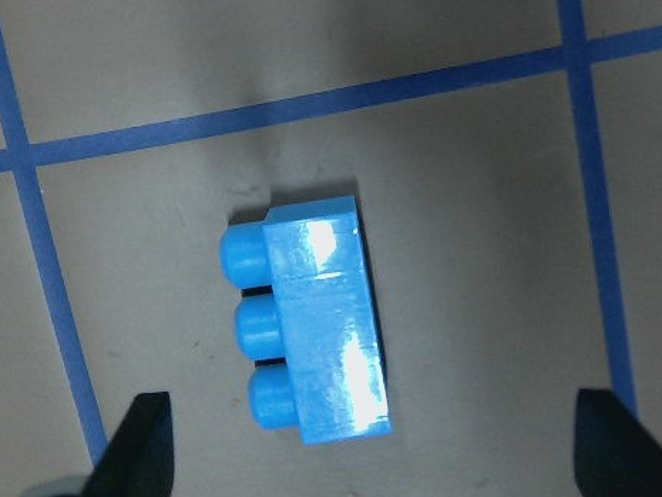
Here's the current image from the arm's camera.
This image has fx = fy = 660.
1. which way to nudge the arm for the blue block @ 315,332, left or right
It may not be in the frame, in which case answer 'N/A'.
Left.
